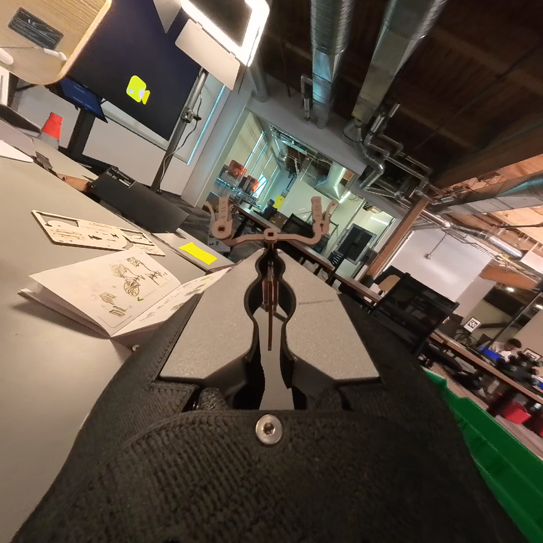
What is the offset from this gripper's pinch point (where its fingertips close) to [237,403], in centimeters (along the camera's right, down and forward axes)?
(-3.3, 14.2, 6.8)

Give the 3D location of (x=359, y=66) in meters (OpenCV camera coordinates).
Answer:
(1.295, -3.022, 3.360)

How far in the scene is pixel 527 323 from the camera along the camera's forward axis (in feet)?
16.126

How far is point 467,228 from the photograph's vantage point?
4.915 metres

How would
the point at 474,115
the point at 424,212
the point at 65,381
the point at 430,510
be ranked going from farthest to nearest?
the point at 424,212
the point at 474,115
the point at 65,381
the point at 430,510

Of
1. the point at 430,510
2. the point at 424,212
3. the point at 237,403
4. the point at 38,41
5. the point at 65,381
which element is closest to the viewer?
the point at 430,510

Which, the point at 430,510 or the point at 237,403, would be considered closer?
the point at 430,510

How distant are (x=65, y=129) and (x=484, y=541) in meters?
3.814

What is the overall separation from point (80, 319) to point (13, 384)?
0.240 ft

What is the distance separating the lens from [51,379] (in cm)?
15.9

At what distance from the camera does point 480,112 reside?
3.065 meters

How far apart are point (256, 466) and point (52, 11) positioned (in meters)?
0.687

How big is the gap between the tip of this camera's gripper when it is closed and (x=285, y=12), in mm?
4742

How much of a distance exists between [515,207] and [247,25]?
4272 millimetres

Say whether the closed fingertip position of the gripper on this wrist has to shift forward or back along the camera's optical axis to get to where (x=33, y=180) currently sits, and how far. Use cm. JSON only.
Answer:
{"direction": "forward", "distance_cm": 26.0}

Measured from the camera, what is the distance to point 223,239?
0.130m

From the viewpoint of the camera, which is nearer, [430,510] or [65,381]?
[430,510]

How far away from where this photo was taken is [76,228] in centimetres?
34.5

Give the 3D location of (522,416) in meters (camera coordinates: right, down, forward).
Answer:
(4.096, 2.362, 3.713)

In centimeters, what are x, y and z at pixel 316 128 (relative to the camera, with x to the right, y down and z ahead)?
(93.0, -292.8, 466.6)

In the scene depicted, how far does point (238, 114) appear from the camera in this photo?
189.48 inches

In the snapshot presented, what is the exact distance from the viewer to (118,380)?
64mm

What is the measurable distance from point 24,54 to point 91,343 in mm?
521

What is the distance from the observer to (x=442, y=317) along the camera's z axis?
1749mm

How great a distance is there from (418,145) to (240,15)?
15.274ft

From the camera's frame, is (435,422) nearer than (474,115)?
Yes

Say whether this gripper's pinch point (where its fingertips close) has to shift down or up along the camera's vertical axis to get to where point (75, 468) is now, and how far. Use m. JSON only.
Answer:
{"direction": "down", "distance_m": 0.055}
